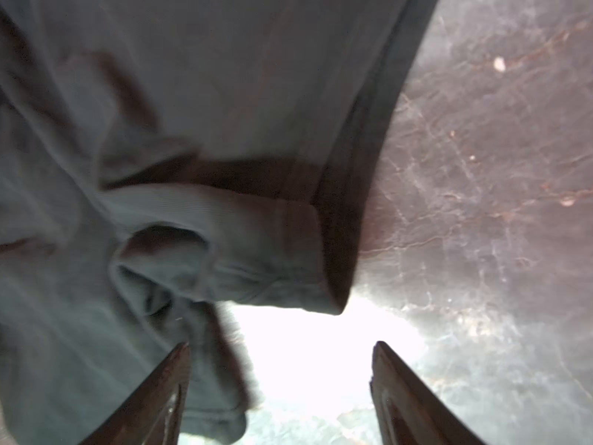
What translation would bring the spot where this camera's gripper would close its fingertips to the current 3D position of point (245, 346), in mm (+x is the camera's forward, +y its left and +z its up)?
(81, 28, -34)

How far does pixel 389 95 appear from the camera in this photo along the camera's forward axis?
0.136 metres

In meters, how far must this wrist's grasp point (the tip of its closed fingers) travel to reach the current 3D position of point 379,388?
0.039

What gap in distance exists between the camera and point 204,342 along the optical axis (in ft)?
0.546

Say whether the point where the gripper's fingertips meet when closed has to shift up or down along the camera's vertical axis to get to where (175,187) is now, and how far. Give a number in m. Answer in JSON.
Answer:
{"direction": "up", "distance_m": 0.066}

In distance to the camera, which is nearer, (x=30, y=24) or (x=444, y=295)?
(x=444, y=295)

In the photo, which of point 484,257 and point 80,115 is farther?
point 80,115

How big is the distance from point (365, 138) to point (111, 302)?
0.619 ft

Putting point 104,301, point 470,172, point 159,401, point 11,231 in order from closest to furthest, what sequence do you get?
1. point 159,401
2. point 470,172
3. point 104,301
4. point 11,231

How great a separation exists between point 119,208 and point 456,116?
18.8 cm

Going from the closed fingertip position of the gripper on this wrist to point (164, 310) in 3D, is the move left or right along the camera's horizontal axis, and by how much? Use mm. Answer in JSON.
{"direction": "left", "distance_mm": 81}

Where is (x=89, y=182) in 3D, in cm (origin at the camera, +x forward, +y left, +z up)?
(16.5, 14.7, 2.6)

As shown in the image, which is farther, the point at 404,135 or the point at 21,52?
the point at 21,52

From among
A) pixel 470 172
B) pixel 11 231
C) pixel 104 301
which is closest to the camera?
pixel 470 172

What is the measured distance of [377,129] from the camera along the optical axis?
0.456 feet

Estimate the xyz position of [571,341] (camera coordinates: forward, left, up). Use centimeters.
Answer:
(12.6, -12.5, -5.1)

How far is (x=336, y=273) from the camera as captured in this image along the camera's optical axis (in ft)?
0.494

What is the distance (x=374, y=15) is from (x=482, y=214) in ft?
0.363

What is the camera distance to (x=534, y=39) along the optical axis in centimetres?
11.8

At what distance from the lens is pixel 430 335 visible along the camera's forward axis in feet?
0.466

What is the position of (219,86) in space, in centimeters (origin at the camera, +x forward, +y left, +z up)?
(14.5, 4.7, 7.7)

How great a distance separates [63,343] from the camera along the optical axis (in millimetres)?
188

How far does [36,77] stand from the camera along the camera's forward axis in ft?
0.576

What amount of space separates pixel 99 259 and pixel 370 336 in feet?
0.609

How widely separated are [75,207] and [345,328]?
8.23 inches

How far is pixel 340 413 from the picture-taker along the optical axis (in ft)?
0.527

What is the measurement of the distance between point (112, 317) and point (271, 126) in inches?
6.21
